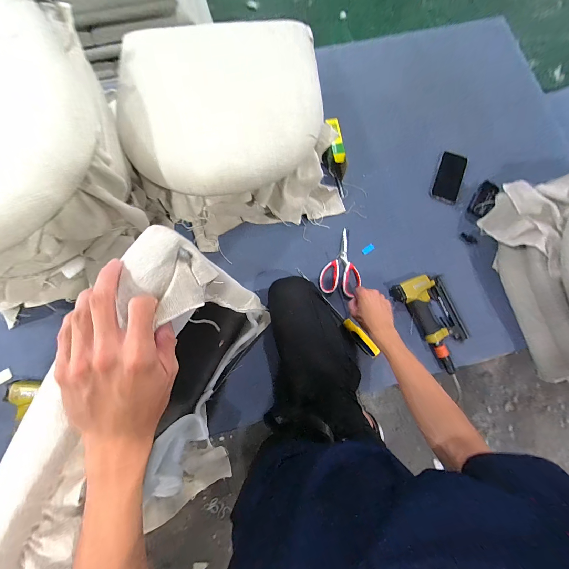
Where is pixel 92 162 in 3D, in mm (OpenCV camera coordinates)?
(-327, -208, 456)

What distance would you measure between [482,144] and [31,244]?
1.143 meters

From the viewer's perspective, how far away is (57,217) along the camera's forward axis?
1.458 feet

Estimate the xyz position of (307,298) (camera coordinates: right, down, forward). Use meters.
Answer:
(0.050, 0.031, 0.581)

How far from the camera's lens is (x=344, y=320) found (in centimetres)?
69.4

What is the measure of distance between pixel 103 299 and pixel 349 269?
1.986 ft

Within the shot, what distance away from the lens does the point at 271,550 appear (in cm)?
28.4

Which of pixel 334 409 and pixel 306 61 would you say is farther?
pixel 306 61

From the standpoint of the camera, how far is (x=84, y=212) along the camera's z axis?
0.478m

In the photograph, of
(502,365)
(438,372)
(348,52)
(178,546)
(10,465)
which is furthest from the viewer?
(502,365)

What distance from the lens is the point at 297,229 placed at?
0.752 meters

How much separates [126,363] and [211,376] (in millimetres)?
430

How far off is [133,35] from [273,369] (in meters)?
0.866

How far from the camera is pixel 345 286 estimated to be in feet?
2.352

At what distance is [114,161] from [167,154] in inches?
5.69

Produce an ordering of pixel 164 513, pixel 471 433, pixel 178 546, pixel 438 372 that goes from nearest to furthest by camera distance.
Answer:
pixel 471 433, pixel 164 513, pixel 438 372, pixel 178 546

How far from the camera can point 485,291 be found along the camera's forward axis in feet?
2.409

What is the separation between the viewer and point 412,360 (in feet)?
1.637

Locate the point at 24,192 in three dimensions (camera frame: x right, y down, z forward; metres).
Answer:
(-0.362, -0.128, 0.372)

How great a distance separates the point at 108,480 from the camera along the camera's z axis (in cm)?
22.7

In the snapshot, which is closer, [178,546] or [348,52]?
[348,52]

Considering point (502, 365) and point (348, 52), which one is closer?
point (348, 52)
